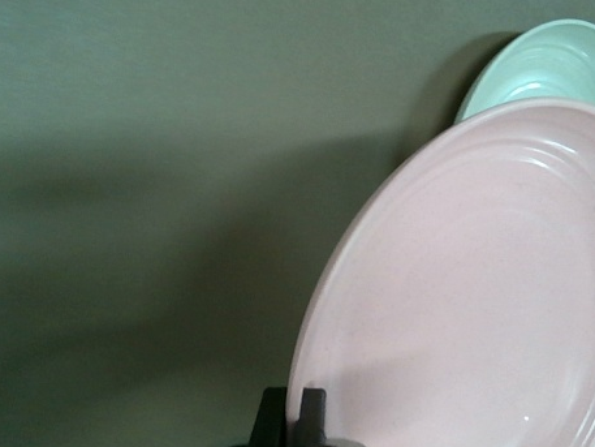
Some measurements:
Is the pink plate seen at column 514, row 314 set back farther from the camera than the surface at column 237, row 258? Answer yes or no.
No.
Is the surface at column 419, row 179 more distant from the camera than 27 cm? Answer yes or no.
No.
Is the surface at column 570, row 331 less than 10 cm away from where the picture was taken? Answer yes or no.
No.
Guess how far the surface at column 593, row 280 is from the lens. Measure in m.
0.212 m.
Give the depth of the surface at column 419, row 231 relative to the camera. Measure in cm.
18.1 cm.
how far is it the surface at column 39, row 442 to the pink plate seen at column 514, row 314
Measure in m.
0.234 m.
